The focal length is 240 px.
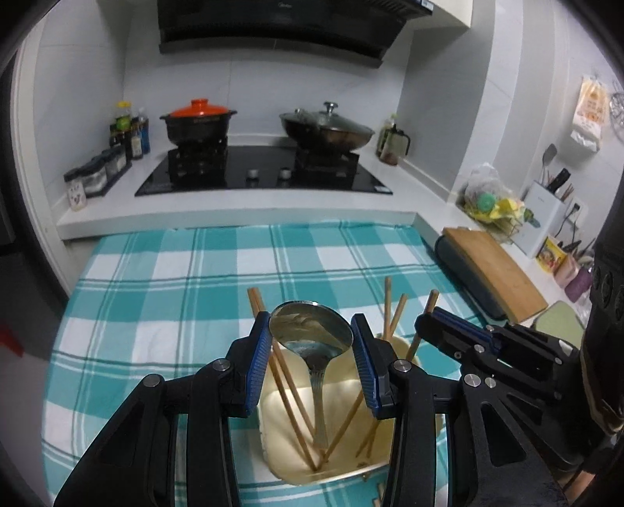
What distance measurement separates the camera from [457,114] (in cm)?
63.4

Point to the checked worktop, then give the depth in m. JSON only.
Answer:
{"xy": [164, 296], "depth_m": 0.361}

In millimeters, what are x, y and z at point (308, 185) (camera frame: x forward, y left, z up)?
(643, 3, 202)

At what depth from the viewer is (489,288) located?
15.98 inches

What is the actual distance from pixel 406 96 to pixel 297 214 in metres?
0.86

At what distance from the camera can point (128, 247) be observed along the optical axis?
1.397ft

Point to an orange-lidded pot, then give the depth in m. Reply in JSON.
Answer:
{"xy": [199, 121], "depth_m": 0.543}

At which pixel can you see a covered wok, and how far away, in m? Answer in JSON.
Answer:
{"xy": [328, 129], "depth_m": 0.601}

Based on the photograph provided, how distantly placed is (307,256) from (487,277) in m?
0.40

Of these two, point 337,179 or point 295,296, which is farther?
point 337,179

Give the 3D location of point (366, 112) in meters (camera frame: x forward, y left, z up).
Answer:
(0.948, -0.260, 0.677)

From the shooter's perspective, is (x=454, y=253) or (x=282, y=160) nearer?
(x=454, y=253)

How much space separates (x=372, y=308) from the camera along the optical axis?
419mm

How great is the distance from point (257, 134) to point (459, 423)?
1.08 m

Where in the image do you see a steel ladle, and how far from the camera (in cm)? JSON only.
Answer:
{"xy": [311, 332], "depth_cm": 9.7}

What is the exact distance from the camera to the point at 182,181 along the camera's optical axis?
56.9 centimetres

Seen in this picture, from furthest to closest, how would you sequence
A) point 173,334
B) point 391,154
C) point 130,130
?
point 391,154
point 130,130
point 173,334

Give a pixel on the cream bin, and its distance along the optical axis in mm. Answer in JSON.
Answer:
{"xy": [335, 464], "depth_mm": 211}

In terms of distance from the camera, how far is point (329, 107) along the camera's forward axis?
2.224ft

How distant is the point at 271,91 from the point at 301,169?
1.396 feet

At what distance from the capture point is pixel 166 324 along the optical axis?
32.3cm

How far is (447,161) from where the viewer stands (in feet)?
2.41
